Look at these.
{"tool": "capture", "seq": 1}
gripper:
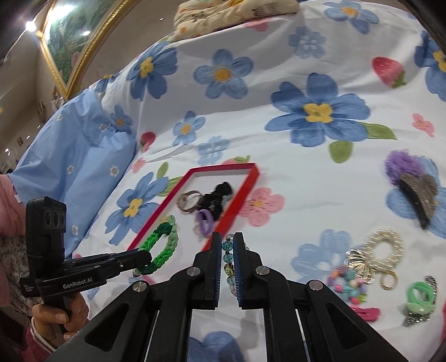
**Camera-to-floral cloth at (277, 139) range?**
~38.8 cm

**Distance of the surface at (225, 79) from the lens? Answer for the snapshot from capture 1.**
~46.3 cm

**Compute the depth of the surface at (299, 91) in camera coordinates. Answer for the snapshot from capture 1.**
~41.2 cm

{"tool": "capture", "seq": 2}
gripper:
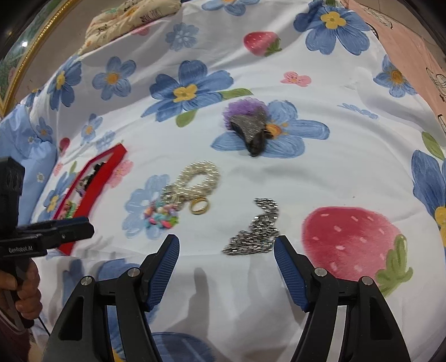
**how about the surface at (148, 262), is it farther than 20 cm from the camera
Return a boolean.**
False

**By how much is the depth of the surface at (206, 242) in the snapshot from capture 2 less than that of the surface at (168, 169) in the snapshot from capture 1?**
38.7 cm

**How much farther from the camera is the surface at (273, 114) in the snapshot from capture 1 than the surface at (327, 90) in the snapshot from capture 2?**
12.7 cm

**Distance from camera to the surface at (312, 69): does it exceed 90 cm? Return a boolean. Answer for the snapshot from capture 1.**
False

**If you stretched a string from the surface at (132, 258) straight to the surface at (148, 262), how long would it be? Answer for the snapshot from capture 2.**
~10.6 cm

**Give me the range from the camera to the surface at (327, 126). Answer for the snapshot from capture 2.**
~23.0 cm

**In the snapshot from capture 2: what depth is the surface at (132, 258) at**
~16.1 cm

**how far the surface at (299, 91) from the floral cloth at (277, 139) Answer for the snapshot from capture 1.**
~17.6 cm

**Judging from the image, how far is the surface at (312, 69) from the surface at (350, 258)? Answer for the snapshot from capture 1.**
~46.4 cm

